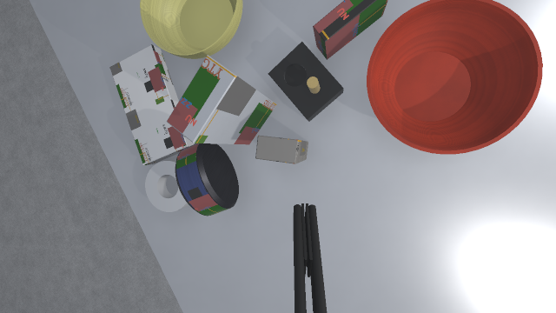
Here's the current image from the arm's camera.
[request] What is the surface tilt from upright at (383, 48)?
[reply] 26 deg
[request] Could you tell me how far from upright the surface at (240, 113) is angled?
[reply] 0 deg
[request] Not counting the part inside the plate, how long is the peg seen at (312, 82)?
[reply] 0.028 m
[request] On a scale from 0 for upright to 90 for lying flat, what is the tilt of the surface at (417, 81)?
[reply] 90 deg
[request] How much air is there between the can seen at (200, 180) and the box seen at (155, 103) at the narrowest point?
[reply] 0.018 m
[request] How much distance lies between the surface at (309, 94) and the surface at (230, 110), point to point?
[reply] 0.109 m
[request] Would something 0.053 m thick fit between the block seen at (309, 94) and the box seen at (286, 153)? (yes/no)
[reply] No
